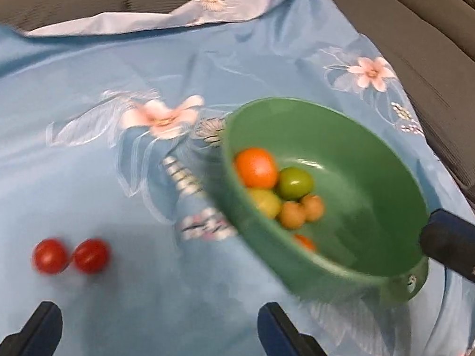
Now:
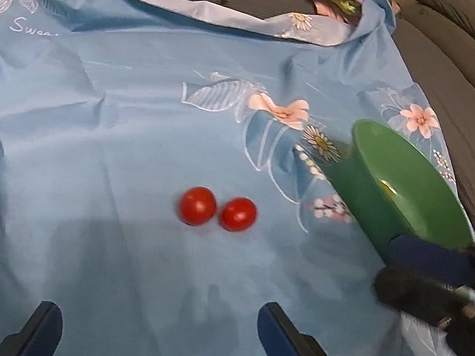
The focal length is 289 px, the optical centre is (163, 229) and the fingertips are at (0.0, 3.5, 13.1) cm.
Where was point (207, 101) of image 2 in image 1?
[76, 135]
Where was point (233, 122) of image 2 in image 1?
[105, 149]
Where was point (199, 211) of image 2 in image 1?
[47, 263]
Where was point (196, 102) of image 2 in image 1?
[64, 140]
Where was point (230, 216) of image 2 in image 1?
[81, 260]
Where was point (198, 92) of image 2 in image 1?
[65, 129]
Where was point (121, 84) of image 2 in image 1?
out of view
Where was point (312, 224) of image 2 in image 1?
[183, 246]
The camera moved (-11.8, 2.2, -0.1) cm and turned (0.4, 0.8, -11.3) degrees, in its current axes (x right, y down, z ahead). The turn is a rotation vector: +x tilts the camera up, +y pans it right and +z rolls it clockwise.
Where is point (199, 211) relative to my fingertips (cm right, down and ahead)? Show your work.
Match in image 1: (47, 263)
Lens distortion: small
Without the rotation = (47, 263) rotated by (-0.4, -0.8, 11.3) degrees = (38, 241)
Shift in x = 38 − 199 = -161 px
Pixels from centre = 38 − 163 = -125 px
Depth = (focal length × move right − pixels from centre × move ahead) ÷ shift = (289 × (-11.8) − (-125) × (-0.1)) ÷ (-161) = (-3410.2 − 12.5) ÷ (-161) = -3422.7 ÷ (-161) = 21.3 cm
Right of the camera = (x − centre x) × depth ÷ focal length = (199 − 163) × 21.3 ÷ 289 = 2.7 cm
Down from the camera = (y − centre y) × depth ÷ focal length = (211 − 229) × 21.3 ÷ 289 = -1.3 cm
Offset = (right, down, depth) − fingertips = (2.7, -1.3, 21.3) − (0.0, 3.5, 13.1) = (2.7, -4.8, 8.2) cm
Between the fingers? no
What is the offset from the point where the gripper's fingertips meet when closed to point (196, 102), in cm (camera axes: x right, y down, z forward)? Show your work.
Match in image 1: (64, 140)
Lens distortion: too large to triangulate
Depth ≈ 27.3 cm
Right of the camera ≈ 3.4 cm
Down from the camera ≈ -13.0 cm
Offset = (right, down, depth) − fingertips = (3.4, -13.0, 27.3) − (0.0, 3.5, 13.1) = (3.4, -16.5, 14.2) cm
Between the fingers? no
